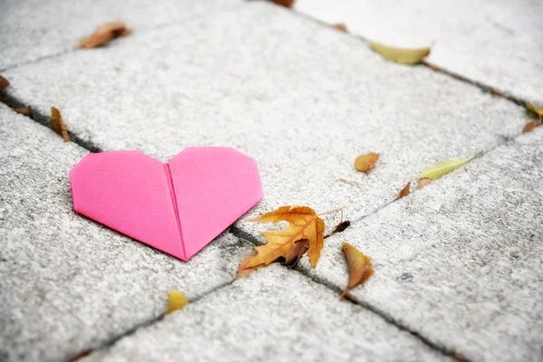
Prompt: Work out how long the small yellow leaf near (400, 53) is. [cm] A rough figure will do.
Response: About 7 cm.

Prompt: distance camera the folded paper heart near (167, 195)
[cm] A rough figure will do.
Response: That's 56 cm.

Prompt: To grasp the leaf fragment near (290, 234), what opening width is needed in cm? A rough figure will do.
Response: Something like 7 cm.

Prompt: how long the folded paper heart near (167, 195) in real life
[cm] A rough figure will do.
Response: Somewhere around 14 cm.

